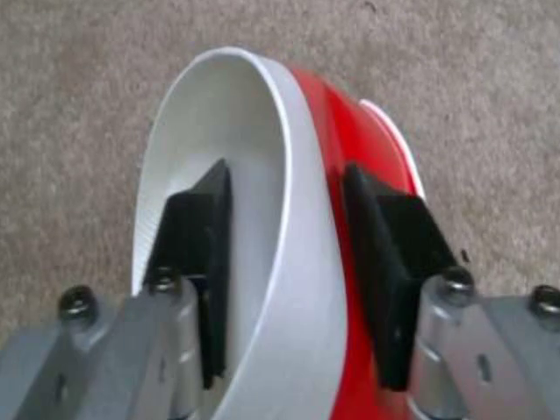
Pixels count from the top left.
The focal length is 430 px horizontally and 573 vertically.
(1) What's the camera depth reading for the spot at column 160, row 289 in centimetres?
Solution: Looking through the camera, the spot at column 160, row 289 is about 8.7 cm away.
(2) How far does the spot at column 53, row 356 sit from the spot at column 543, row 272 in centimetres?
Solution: The spot at column 53, row 356 lies at a distance from the spot at column 543, row 272 of about 22.6 cm.
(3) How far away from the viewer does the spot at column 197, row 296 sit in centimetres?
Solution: The estimated depth of the spot at column 197, row 296 from the camera is 9.1 cm.
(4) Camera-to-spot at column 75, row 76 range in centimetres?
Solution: The photo places the spot at column 75, row 76 at a depth of 20.4 cm.
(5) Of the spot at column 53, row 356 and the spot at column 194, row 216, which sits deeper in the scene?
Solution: Of the spot at column 53, row 356 and the spot at column 194, row 216, the camera is farther from the spot at column 194, row 216.
